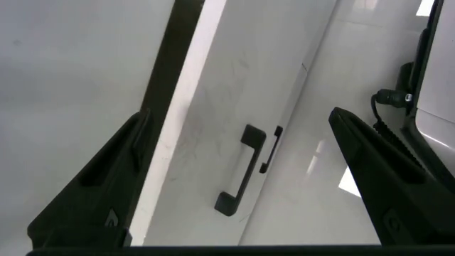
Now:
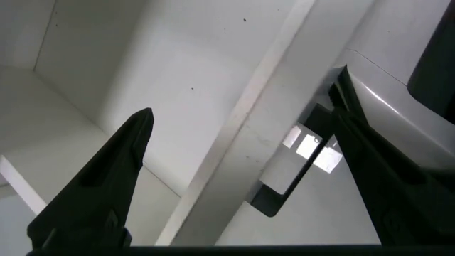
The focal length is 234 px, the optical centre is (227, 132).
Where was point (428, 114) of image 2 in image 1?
out of view
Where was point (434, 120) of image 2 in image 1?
out of view
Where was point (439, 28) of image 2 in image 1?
out of view
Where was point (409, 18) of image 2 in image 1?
out of view
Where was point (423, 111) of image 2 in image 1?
out of view
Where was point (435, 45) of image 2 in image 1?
out of view
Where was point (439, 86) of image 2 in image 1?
out of view
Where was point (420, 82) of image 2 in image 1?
out of view
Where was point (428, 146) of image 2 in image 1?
out of view
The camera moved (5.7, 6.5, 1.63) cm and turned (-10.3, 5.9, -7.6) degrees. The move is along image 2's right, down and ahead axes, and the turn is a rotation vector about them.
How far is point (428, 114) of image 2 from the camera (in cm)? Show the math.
Same point in image 1: out of view, so can't triangulate
Estimated depth ≈ 33.7 cm
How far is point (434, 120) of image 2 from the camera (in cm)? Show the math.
Same point in image 1: out of view, so can't triangulate
Estimated depth ≈ 33.5 cm
